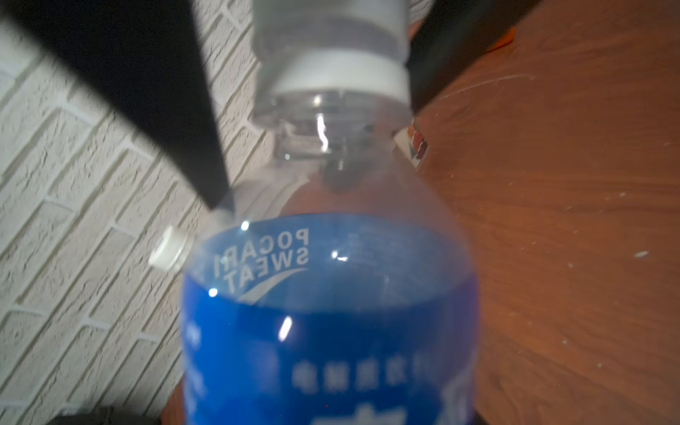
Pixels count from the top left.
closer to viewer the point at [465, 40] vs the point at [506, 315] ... point at [465, 40]
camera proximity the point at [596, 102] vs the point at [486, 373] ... point at [486, 373]
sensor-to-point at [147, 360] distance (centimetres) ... 52.6
